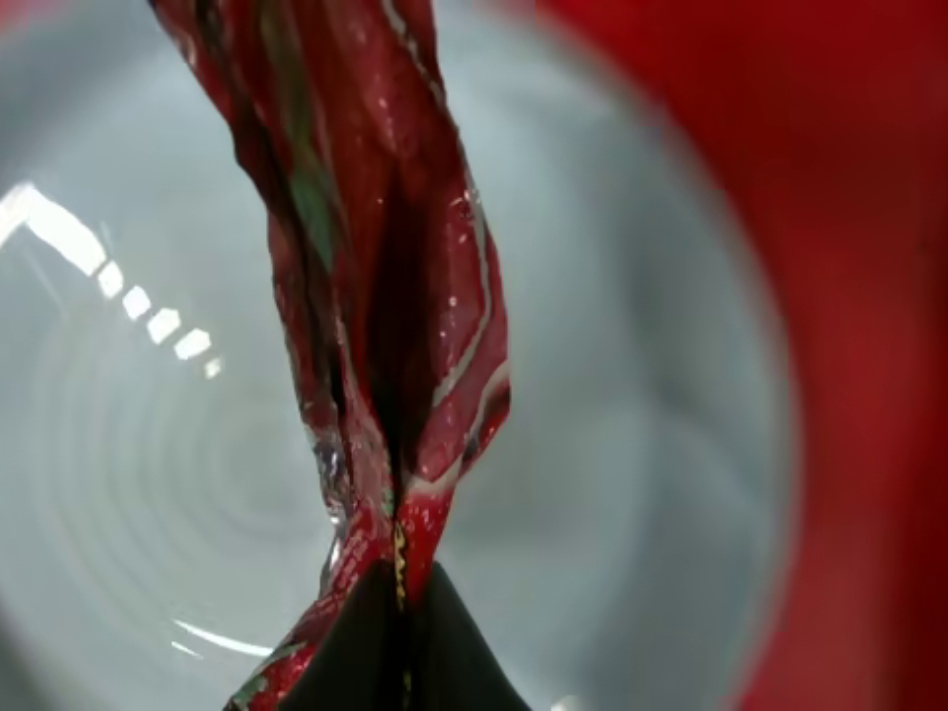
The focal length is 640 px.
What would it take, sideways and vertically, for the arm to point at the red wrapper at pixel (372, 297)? Shift 0.4 cm to the left and 4.1 cm up.
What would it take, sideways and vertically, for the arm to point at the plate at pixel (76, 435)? Shift 6.8 cm to the left and 0.1 cm up.
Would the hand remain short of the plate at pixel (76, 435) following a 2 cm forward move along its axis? yes
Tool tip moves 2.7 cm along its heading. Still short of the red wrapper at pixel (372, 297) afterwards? no
